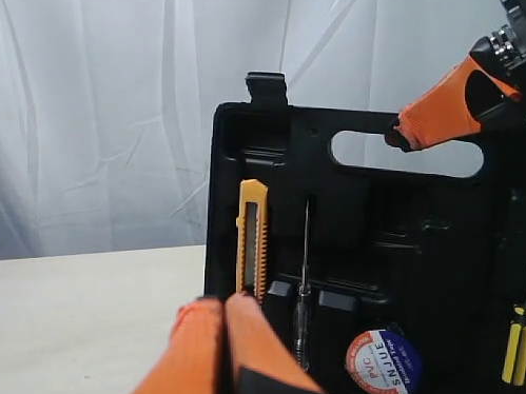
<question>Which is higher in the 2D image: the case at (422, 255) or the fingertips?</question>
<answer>the case at (422, 255)</answer>
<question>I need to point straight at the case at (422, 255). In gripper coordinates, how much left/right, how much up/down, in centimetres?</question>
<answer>right by 11.6, then down by 6.5</answer>
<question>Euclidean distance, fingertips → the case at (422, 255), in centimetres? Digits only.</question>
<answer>21.6</answer>
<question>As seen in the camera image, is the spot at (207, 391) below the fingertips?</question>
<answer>yes</answer>
